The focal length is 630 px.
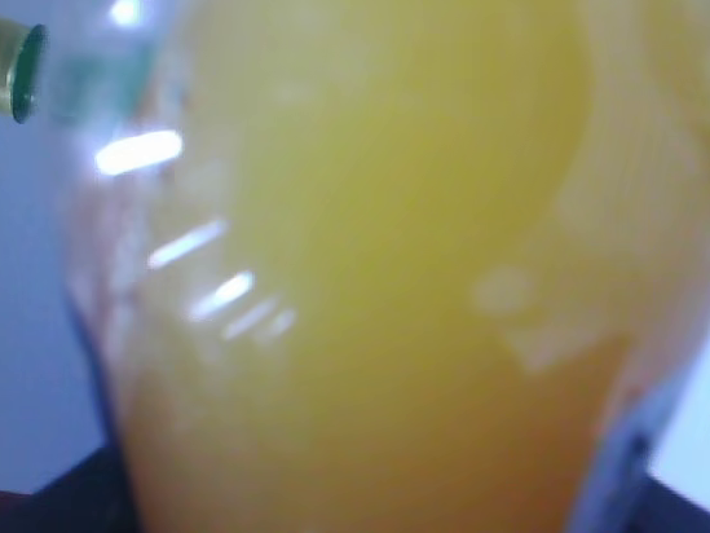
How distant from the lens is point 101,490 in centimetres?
7.7

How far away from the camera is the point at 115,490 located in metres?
0.077

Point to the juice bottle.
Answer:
[392, 287]

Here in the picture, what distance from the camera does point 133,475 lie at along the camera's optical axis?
0.080 m

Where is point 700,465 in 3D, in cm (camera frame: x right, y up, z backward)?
(10.4, -6.0, -19.7)

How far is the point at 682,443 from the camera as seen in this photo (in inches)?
8.04

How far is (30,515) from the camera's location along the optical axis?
2.81 inches

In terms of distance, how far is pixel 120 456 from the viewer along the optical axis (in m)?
0.085

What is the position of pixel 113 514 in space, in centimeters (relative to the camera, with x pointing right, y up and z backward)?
(-2.7, -2.8, -7.2)

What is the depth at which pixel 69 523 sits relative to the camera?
0.070 m

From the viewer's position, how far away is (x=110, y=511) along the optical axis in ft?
0.237
